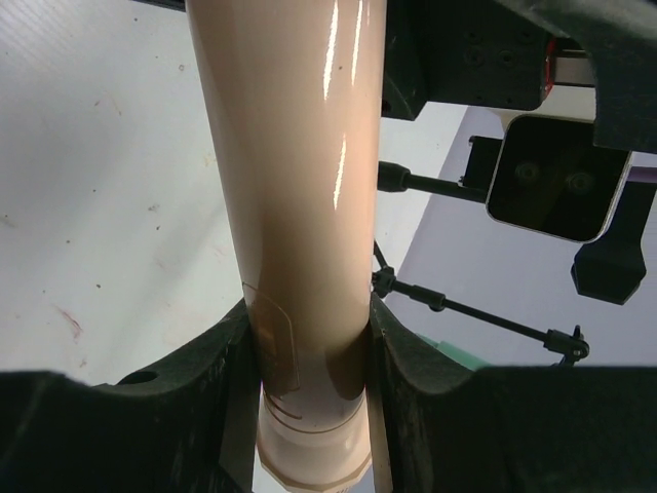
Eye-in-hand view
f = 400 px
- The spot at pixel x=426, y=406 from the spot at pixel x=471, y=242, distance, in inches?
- about 31.3 in
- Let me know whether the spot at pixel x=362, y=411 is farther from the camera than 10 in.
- no
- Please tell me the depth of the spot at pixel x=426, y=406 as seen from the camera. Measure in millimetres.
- about 46 mm
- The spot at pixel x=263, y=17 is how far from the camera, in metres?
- about 0.066 m
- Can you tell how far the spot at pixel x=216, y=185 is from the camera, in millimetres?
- about 354 mm
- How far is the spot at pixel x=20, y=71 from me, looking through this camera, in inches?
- about 8.6 in
